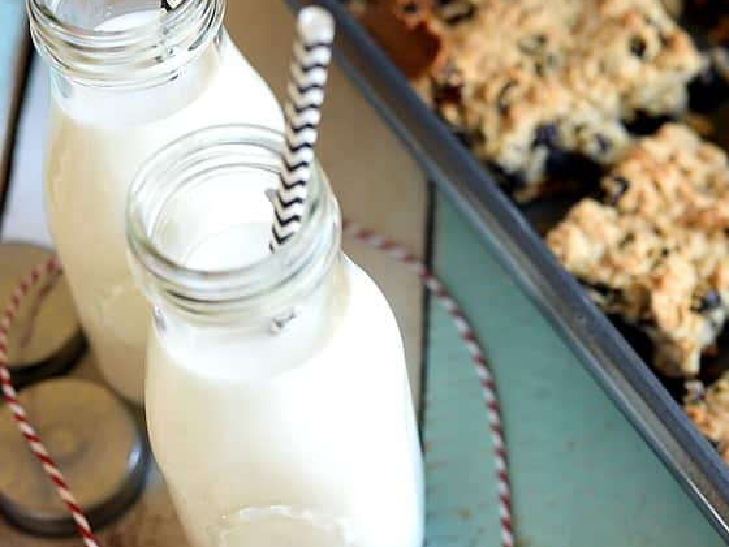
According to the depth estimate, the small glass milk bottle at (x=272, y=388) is 52.4 cm from the camera.
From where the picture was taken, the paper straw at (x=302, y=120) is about 46.6 cm away.
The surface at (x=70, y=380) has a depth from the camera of 65.8 cm.
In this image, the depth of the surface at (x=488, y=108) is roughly 64.3 cm.
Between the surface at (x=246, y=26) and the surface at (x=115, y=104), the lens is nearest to the surface at (x=115, y=104).
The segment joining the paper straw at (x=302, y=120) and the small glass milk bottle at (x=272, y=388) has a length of 8.1 cm.
